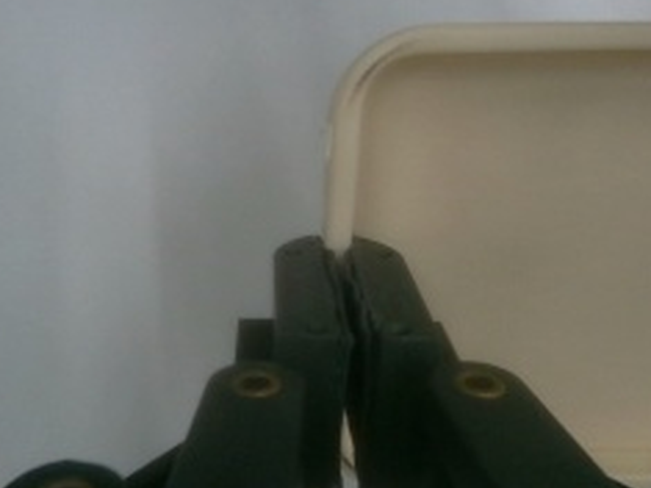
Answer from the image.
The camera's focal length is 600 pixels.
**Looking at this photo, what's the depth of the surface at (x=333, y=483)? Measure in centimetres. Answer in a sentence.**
The surface at (x=333, y=483) appears at a camera distance of 7.9 centimetres.

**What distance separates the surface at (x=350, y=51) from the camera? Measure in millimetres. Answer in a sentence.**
The range from the camera to the surface at (x=350, y=51) is 215 millimetres.

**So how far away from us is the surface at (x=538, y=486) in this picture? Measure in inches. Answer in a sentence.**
The range from the camera to the surface at (x=538, y=486) is 2.2 inches.

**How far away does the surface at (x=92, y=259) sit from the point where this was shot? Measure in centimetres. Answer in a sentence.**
From the lens, the surface at (x=92, y=259) is about 17.5 centimetres away.

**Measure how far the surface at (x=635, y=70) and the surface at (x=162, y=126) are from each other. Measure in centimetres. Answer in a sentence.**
From the surface at (x=635, y=70) to the surface at (x=162, y=126) it is 13.5 centimetres.

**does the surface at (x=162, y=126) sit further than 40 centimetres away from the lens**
No

